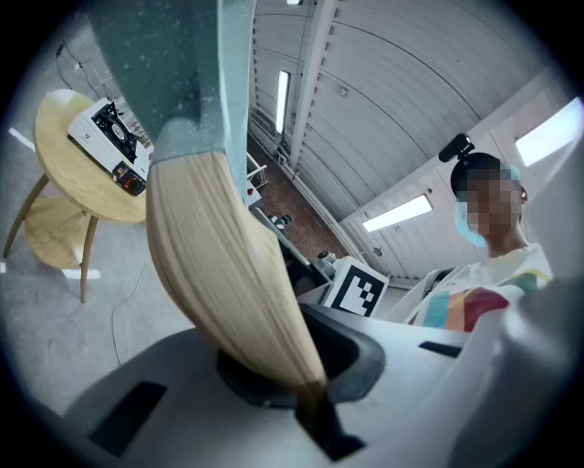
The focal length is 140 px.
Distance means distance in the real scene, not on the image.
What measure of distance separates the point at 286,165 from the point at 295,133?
0.93 meters

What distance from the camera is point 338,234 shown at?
3.12m

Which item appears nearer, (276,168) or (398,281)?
(398,281)

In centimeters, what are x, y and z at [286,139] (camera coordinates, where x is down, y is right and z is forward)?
(-239.1, -20.1, 307.0)

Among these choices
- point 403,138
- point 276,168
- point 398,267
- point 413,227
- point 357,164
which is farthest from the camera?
point 276,168

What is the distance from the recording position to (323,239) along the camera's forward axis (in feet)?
10.87

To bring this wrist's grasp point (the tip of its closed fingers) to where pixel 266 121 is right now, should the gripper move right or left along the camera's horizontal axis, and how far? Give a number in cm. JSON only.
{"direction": "left", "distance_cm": 71.6}

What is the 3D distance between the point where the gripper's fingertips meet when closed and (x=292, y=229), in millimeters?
3191

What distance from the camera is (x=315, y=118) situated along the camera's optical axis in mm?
1993

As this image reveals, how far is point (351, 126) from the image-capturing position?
1.61 m

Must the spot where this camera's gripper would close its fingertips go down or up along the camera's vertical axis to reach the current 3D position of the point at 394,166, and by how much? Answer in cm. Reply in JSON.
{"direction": "up", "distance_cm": 95.1}

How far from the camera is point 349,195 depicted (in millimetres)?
2569

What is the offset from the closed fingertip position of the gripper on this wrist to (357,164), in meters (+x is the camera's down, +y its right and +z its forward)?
(-1.184, 1.024, 1.888)

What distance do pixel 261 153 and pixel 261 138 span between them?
42.9cm

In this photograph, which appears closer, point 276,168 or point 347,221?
point 347,221

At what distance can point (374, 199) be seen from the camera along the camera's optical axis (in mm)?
1883

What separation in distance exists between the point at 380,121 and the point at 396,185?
0.82 metres

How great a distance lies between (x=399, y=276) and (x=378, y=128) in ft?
9.62

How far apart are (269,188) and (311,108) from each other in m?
2.08

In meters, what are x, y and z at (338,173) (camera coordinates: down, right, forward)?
(-1.177, 0.867, 2.463)

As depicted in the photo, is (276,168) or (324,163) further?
(276,168)

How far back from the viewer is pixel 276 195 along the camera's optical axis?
3.44m

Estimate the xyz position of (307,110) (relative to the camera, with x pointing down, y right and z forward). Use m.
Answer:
(-2.170, 0.243, 1.922)

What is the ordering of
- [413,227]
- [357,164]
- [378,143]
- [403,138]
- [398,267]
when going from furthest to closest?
[398,267] → [357,164] → [413,227] → [378,143] → [403,138]

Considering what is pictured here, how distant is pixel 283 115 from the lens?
2028 mm

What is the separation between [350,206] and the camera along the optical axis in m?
2.71

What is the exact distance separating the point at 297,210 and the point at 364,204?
62.68 inches
